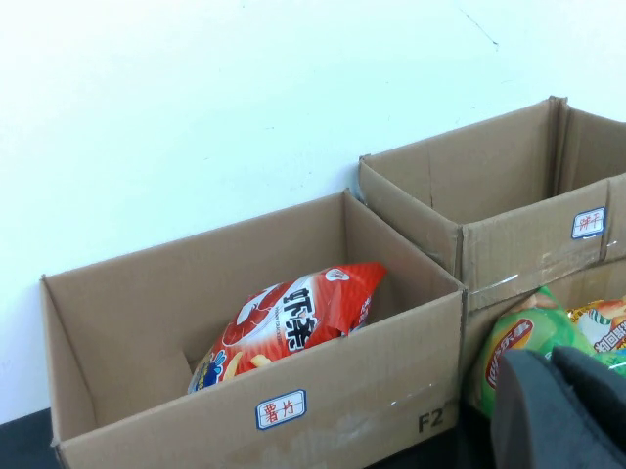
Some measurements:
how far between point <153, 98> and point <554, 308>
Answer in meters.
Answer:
0.387 m
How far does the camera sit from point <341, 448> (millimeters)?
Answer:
468 mm
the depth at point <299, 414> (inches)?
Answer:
16.8 in
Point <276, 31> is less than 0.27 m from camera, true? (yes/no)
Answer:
no
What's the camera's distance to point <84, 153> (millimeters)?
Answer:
511 mm
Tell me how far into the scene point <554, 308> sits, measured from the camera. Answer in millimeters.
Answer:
501 mm
